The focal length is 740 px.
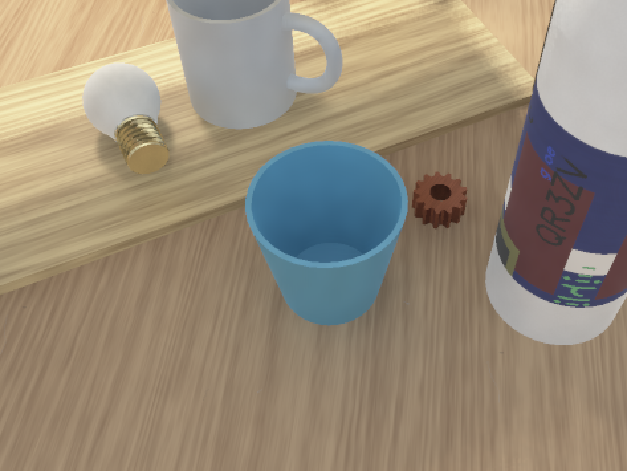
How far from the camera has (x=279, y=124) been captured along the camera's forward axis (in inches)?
19.18

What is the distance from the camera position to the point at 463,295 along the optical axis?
41.3cm

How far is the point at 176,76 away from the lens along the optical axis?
0.518 meters

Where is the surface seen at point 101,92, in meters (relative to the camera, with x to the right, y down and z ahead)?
(-0.127, -0.086, 0.449)

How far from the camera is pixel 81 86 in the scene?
515 mm

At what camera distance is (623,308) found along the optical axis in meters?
0.403

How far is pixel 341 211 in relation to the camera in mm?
415

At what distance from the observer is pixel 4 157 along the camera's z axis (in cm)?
47.9

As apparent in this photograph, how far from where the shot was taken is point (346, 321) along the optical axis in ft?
1.328

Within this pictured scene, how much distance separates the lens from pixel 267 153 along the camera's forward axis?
47.2 cm

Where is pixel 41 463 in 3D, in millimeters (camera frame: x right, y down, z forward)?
(-131, 110, 370)
